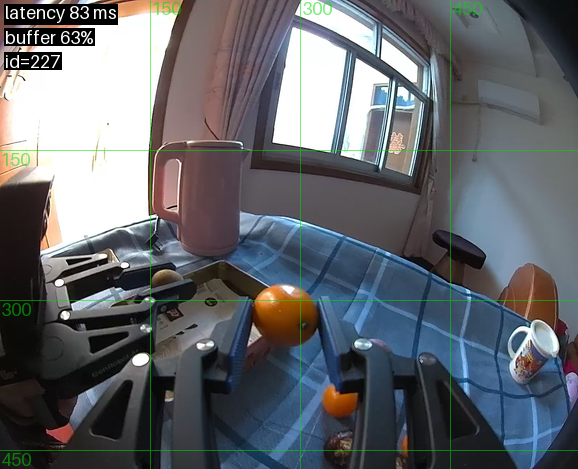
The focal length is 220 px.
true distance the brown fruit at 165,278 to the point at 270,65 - 112.7 cm
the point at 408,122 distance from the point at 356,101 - 80.4 cm
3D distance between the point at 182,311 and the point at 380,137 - 194.6 cm
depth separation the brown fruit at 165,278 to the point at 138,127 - 68.1 cm
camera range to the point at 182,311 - 27.9 cm
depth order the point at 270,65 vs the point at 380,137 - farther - the point at 380,137
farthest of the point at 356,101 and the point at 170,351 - the point at 356,101
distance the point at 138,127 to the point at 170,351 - 114.1 cm
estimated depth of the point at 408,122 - 169.9 cm
